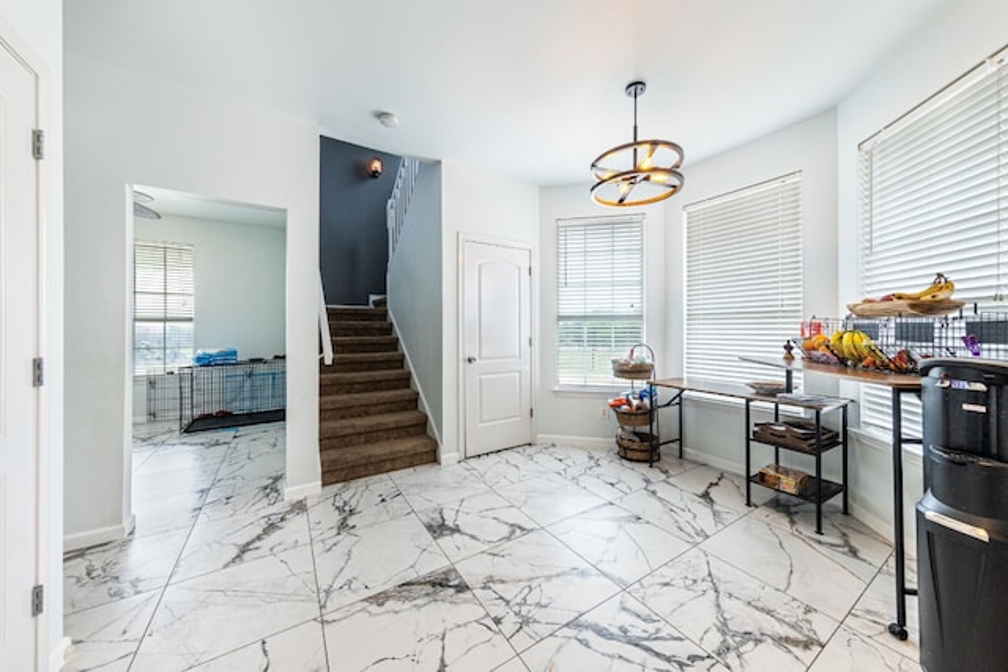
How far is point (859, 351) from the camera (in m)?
2.135
